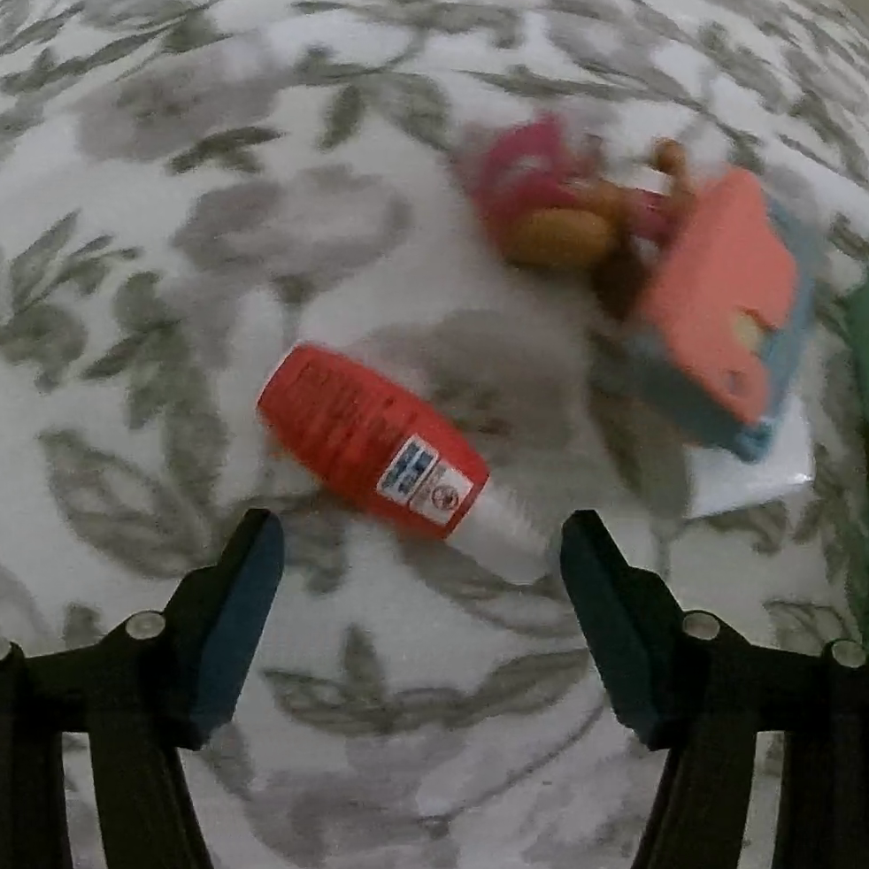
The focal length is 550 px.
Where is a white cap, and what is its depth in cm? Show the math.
Pixel: (503, 533)
Edges: (487, 570), (527, 514)
Span in the image = √((527 − 487)² + (570 − 514)²) = 69 px
Actual span ≈ 1.6 cm
Depth = focal length × actual span ÷ span in the image = 550 × 1.6 ÷ 69 = 12.8 cm
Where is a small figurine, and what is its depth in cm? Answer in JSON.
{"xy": [560, 196], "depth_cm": 12.2}
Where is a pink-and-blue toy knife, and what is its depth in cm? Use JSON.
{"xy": [726, 313], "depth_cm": 9.9}
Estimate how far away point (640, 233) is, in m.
0.127
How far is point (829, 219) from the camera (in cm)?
16.3
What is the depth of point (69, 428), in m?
0.127
